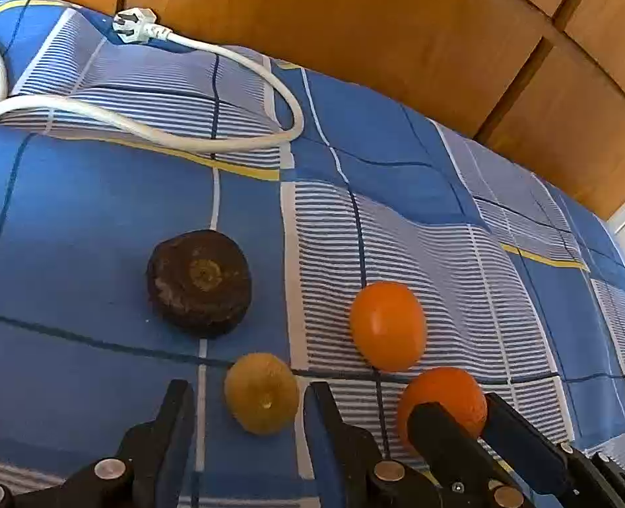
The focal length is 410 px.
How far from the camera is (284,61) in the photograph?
0.326m

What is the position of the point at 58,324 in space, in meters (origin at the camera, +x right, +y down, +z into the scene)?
(-0.092, 0.025, 0.125)

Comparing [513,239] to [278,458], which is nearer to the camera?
[278,458]

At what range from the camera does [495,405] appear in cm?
15.0

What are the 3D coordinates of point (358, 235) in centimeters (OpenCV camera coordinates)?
(2.5, -1.0, 21.9)

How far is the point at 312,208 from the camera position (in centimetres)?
21.7

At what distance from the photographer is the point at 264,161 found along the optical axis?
0.724 ft

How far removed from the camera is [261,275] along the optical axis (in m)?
0.180

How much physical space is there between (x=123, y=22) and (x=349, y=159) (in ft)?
0.709

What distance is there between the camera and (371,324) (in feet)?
0.538

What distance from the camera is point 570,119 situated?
0.422 meters

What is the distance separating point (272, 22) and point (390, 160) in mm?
159

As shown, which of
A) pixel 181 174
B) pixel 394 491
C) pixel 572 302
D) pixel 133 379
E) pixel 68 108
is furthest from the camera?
pixel 572 302

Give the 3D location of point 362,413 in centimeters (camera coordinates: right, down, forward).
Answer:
(2.2, 6.5, 16.0)

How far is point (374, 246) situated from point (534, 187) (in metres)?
0.304

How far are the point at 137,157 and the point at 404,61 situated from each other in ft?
0.926

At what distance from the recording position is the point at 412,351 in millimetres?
166

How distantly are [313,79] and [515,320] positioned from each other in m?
0.241

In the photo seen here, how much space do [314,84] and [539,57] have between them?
0.263m

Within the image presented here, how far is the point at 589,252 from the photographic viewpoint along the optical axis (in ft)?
1.285

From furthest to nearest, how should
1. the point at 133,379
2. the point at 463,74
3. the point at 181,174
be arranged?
the point at 463,74 > the point at 181,174 > the point at 133,379

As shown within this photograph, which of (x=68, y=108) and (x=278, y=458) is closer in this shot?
(x=278, y=458)

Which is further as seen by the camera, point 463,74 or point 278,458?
point 463,74
